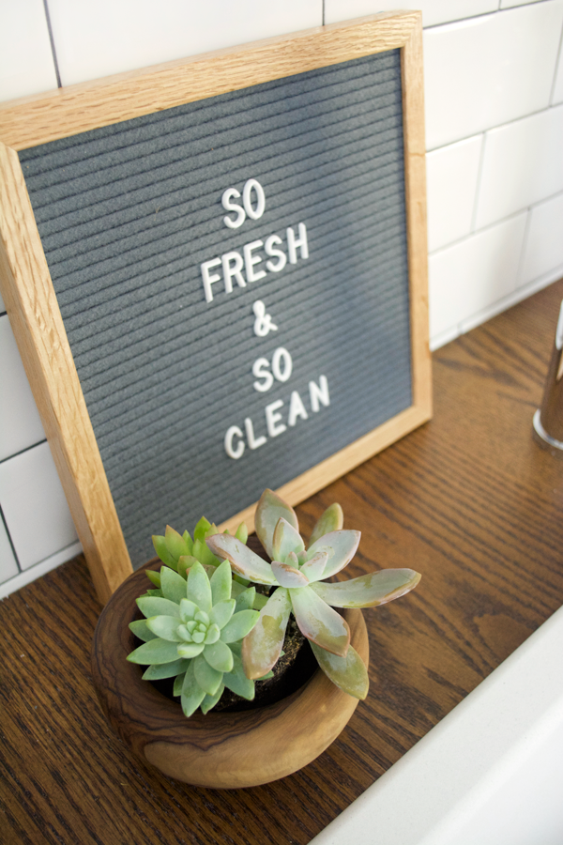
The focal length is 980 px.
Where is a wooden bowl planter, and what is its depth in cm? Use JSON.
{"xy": [212, 731], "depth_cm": 47.9}
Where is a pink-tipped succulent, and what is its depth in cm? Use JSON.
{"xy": [308, 590], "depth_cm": 50.3}
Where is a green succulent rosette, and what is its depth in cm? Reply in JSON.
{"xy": [196, 635], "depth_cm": 47.8}
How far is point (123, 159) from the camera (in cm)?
55.7
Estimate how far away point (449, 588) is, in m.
0.647
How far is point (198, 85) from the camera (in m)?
0.567
